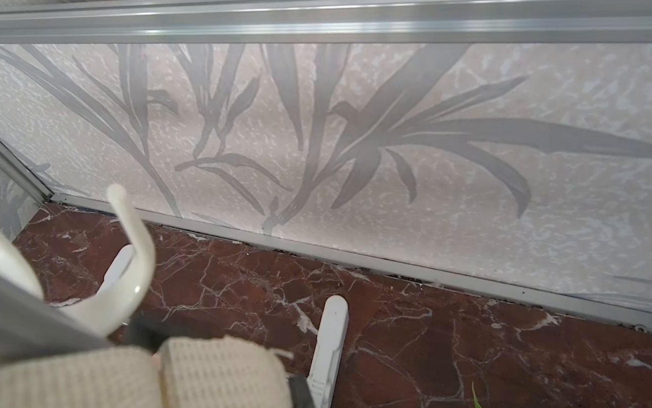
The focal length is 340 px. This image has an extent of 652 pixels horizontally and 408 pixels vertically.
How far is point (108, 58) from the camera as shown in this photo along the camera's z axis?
1.335 feet

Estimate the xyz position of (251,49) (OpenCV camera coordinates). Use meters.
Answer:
(-0.082, -0.157, 0.357)

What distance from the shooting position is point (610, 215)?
421mm

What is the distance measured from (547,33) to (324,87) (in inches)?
7.72

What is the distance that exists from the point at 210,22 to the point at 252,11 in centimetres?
4.7

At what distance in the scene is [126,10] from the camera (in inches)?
12.51

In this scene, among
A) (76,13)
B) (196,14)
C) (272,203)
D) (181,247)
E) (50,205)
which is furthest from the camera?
(50,205)

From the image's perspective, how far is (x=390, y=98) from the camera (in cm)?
36.9

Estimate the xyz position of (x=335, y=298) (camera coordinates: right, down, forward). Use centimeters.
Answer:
(1.0, 12.8, 49.8)

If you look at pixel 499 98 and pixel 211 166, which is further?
pixel 211 166

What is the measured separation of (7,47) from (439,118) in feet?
1.959

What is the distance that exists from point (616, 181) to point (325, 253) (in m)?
0.375

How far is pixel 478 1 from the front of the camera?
10.04 inches

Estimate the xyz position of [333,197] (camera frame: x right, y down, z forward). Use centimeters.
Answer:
(0.8, -0.9, 51.6)

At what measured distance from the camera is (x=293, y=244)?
24.07 inches

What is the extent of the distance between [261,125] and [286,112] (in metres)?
0.044

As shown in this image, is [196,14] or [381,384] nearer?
[196,14]

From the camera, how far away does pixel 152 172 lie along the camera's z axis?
0.586 m

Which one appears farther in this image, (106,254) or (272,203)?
(106,254)

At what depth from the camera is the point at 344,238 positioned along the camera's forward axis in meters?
0.590

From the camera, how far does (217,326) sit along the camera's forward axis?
1.728 feet

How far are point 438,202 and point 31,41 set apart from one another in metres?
0.555

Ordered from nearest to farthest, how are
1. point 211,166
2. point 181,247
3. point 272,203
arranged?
point 211,166, point 272,203, point 181,247
